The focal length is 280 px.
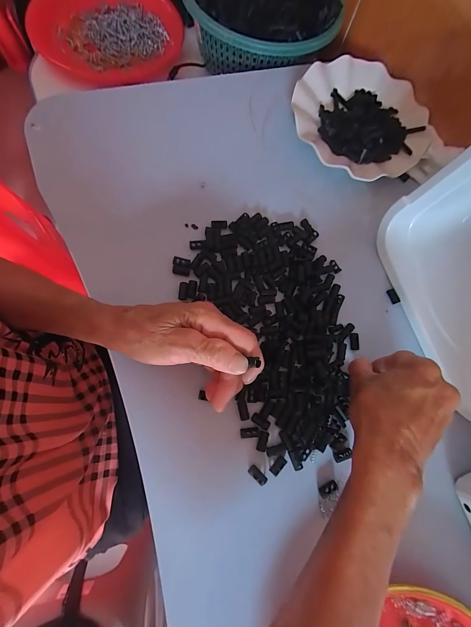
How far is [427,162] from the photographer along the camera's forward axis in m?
0.36

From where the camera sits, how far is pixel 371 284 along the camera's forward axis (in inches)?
12.93

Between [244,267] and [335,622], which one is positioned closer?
[335,622]

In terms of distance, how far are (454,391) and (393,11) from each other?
45.3cm

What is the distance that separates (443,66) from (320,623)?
24.26 inches

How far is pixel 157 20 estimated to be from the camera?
47.9 cm

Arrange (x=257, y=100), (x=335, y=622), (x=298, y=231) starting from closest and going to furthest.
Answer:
1. (x=335, y=622)
2. (x=298, y=231)
3. (x=257, y=100)

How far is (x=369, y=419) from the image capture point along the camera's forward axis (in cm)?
20.4

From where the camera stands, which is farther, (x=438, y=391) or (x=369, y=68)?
(x=369, y=68)

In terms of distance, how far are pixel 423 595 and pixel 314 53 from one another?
60.9cm

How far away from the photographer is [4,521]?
0.21 metres

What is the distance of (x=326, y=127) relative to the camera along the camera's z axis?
1.186 feet

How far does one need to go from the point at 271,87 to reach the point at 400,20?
0.560 feet

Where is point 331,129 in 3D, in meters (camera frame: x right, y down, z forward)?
(0.121, -0.233, 0.358)

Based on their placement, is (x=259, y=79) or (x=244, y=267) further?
(x=259, y=79)

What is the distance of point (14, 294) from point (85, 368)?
137 millimetres

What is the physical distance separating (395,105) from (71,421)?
0.57 m

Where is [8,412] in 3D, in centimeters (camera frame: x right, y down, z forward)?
(-19.0, 8.3, 23.7)

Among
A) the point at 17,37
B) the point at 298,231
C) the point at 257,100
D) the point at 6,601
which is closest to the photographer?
the point at 6,601

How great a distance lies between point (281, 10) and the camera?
0.35m

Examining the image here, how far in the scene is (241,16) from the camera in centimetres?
37.0

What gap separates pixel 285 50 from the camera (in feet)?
1.25

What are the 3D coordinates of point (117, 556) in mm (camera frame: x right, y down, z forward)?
(-292, 604, 701)
